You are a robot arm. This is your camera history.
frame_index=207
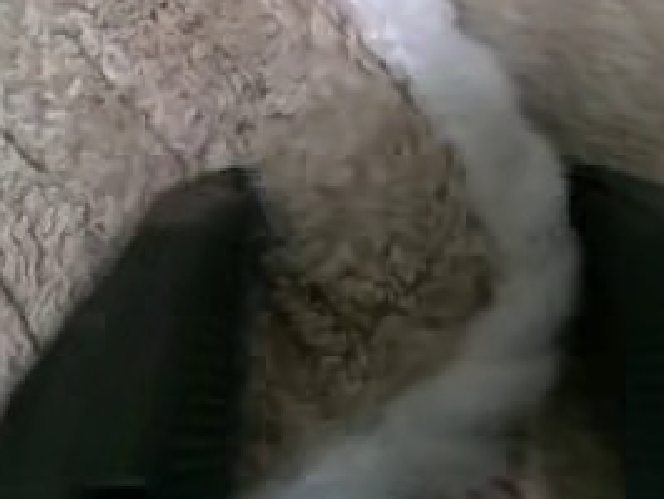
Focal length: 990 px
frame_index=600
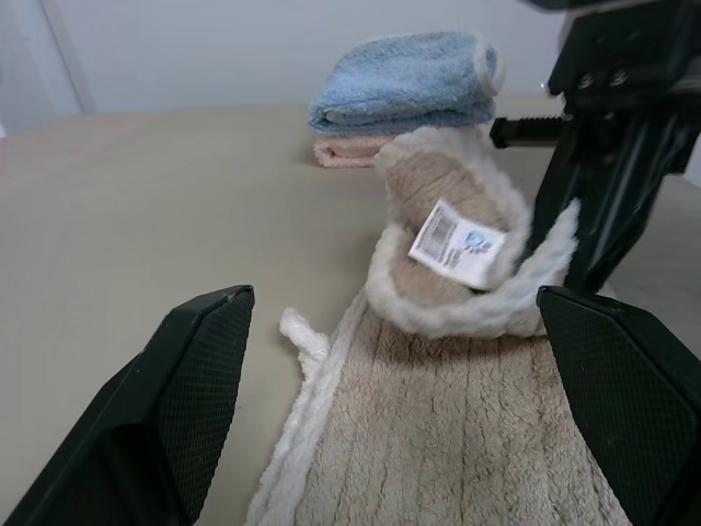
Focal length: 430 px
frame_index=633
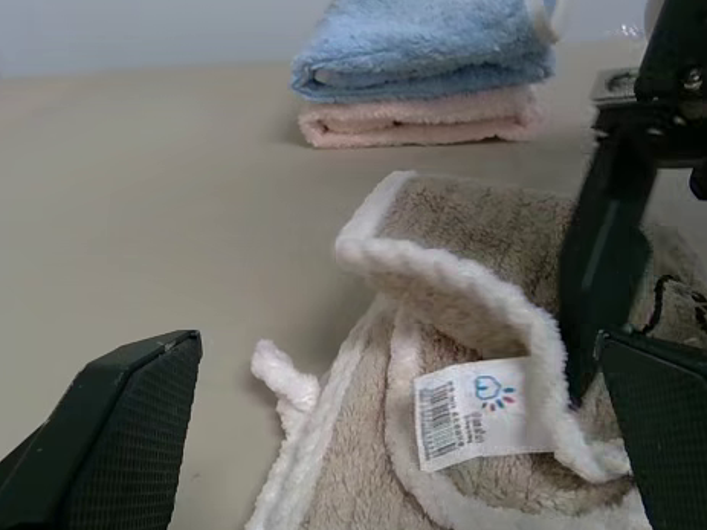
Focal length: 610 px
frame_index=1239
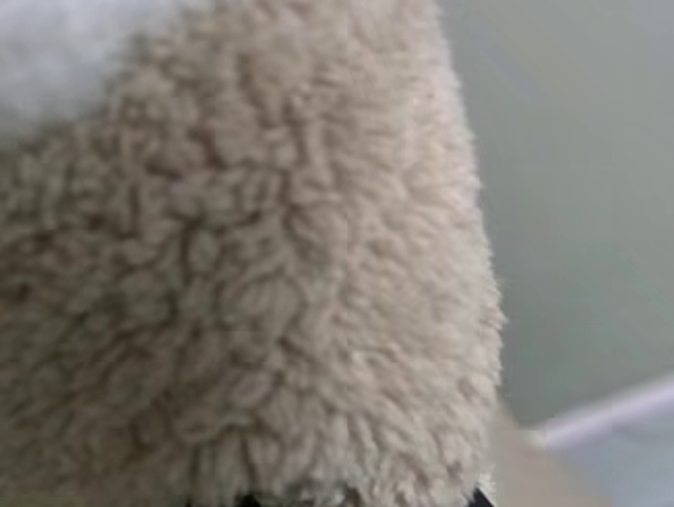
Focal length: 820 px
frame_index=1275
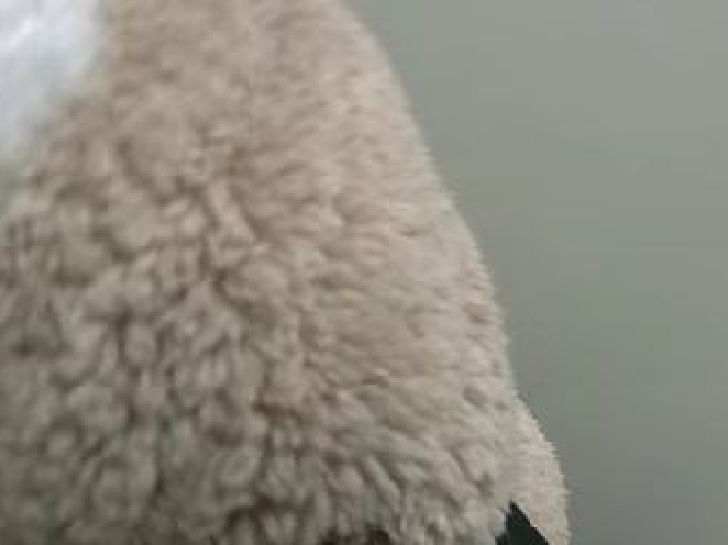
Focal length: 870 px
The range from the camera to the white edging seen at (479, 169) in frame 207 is 9.6 cm.
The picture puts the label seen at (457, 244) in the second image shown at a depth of 17.1 cm.
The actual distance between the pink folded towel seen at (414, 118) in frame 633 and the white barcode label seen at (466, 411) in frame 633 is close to 27.6 cm.
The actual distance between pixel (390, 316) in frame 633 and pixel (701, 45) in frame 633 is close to 11.1 cm.
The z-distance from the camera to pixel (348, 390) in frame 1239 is 6.2 cm.
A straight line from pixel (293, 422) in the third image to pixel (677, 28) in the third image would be 14.4 cm long.
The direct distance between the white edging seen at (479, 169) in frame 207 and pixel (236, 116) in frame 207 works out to 2.4 cm.
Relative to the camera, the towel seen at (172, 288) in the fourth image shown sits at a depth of 5.8 cm.
